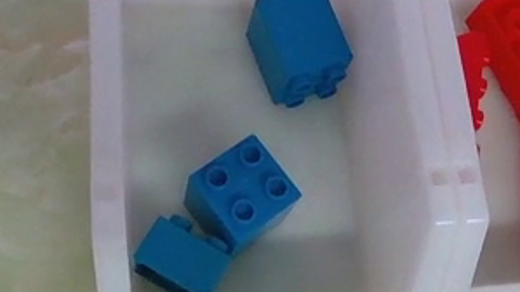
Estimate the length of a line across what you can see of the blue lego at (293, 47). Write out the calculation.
Real size: about 3.9 cm
Opposite edges: (258, 61), (341, 29)
Size in the image = sqrt((341 - 258)^2 + (61 - 29)^2) = 89 px
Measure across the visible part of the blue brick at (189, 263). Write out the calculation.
Real size: about 3.2 cm
Opposite edges: (146, 236), (219, 281)
Size in the image = sqrt((219 - 146)^2 + (281 - 236)^2) = 86 px
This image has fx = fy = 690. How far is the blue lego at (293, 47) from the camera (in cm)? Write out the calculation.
Distance from the camera = focal length * real size / size in the image = 690 * 3.9 / 89 = 30.2 cm
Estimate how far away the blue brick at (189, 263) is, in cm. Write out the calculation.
Distance from the camera = focal length * real size / size in the image = 690 * 3.2 / 86 = 25.7 cm
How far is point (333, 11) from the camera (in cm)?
29.8
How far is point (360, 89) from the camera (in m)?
0.294
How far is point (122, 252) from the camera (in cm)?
21.4
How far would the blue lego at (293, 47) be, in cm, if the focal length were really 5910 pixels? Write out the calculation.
Distance from the camera = focal length * real size / size in the image = 5910 * 3.9 / 89 = 259.0 cm
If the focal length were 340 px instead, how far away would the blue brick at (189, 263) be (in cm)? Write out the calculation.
Distance from the camera = focal length * real size / size in the image = 340 * 3.2 / 86 = 12.7 cm
